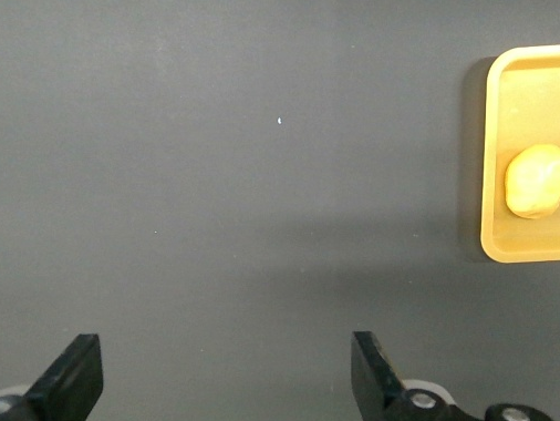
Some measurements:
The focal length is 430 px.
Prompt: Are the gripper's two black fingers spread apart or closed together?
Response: The two fingers are spread wide apart.

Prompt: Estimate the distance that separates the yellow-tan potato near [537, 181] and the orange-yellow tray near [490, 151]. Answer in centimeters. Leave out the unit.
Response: 6.1

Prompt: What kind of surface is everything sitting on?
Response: A plain dark grey surface

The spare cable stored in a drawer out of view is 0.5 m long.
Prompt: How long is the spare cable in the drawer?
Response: 0.5 m

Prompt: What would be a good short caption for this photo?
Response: Robot gripper near a yellow tray

